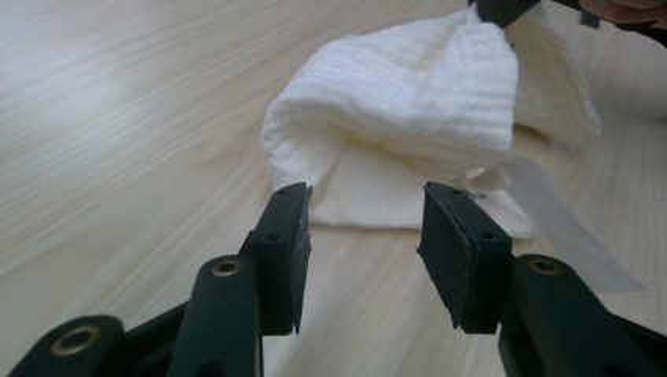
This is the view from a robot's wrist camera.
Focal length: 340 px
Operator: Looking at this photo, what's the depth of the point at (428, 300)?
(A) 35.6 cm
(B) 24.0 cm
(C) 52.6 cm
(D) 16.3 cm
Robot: D
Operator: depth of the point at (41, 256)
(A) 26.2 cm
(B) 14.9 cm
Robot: B
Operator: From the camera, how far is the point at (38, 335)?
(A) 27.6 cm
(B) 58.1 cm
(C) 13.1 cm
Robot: C
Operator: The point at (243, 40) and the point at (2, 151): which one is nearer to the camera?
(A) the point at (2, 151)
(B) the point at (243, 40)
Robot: A
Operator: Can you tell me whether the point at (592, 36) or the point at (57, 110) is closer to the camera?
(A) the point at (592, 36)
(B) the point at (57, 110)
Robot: B
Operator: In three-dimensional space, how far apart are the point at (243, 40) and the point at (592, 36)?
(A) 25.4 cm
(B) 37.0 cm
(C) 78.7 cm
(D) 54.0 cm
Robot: B
